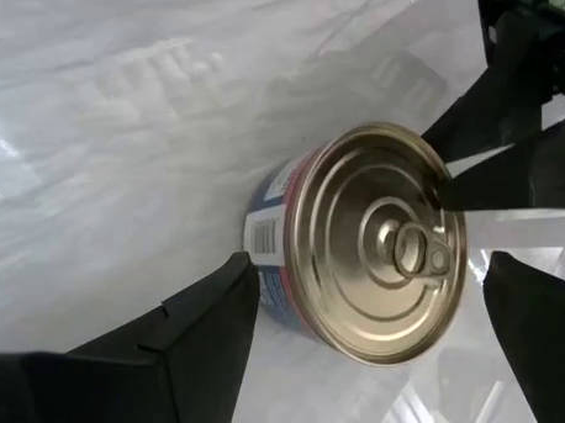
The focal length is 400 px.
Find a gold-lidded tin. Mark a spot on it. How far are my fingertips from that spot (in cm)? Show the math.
Where the fingertips would meet: at (371, 274), depth ≈ 11.0 cm
Gold-lidded tin: at (353, 242), depth ≈ 13.2 cm
Forward = object depth - fingertip depth = 13.2 - 11.0 = 2.2 cm
Right of the fingertips ≈ -0.4 cm
Down from the fingertips ≈ -0.7 cm
Straight-line distance = sqrt(forward^2 + right^2 + down^2) = sqrt(2.2^2 + (-0.4)^2 + (-0.7)^2) = 2.3 cm
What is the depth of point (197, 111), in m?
0.148
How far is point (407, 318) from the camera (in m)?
0.140
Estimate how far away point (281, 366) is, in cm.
15.8
